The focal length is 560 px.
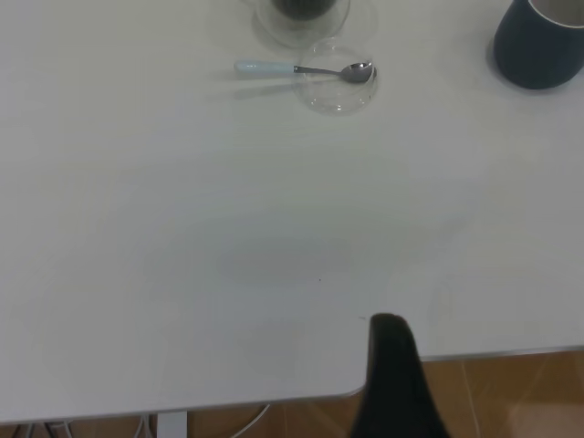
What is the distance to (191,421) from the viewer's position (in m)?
1.415

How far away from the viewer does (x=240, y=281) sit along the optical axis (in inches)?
19.50

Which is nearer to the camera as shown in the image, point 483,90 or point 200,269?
point 200,269

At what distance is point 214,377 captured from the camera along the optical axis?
0.461m

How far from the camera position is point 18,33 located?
0.605 m

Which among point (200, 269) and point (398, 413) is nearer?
point (398, 413)

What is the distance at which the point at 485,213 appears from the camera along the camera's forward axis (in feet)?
1.736

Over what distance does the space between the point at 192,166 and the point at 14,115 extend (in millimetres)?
188

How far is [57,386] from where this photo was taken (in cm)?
45.5

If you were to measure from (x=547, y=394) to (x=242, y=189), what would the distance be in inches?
49.02

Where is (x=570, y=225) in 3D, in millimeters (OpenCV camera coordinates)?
(254, 0, 526)

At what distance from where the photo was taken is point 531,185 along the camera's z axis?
54.3cm

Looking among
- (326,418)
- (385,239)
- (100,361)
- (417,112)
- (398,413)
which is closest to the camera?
(398,413)

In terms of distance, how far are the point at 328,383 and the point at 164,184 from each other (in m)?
0.239

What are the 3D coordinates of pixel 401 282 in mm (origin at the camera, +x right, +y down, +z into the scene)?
(92, 51, 498)

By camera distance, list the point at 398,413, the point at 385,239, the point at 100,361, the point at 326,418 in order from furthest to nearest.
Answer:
the point at 326,418
the point at 385,239
the point at 100,361
the point at 398,413

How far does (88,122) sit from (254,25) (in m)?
0.208

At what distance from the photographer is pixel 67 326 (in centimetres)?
47.5

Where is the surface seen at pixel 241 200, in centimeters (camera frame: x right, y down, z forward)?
(-5.4, -2.4, 52.9)

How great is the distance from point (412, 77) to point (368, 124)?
0.079 metres

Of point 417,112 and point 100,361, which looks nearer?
point 100,361

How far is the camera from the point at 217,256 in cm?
50.5

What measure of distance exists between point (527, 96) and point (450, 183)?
0.458 feet
